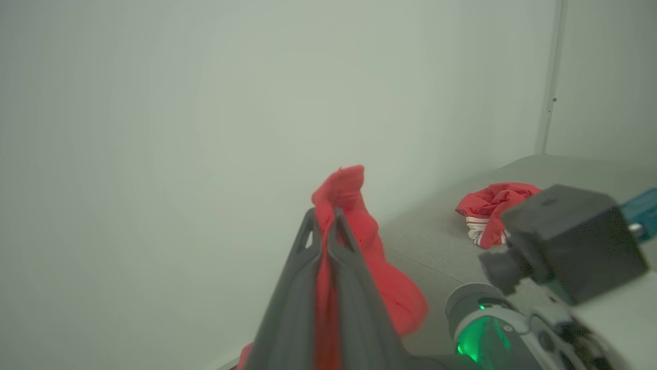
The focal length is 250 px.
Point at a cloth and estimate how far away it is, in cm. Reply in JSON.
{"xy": [482, 206], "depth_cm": 51.6}
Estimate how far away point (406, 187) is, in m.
0.869
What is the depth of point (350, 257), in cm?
7.4
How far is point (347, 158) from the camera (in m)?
0.686
